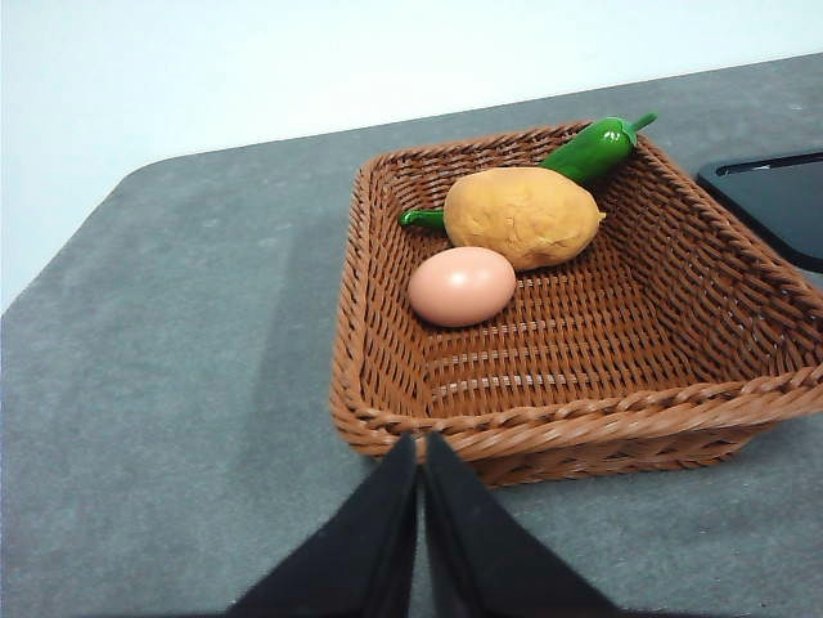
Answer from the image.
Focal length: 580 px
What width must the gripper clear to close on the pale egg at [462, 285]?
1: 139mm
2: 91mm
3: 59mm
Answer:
3: 59mm
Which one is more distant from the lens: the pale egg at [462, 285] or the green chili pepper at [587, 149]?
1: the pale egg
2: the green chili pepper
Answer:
2: the green chili pepper
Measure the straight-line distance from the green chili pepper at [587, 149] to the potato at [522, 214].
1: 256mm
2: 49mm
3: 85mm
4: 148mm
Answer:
3: 85mm
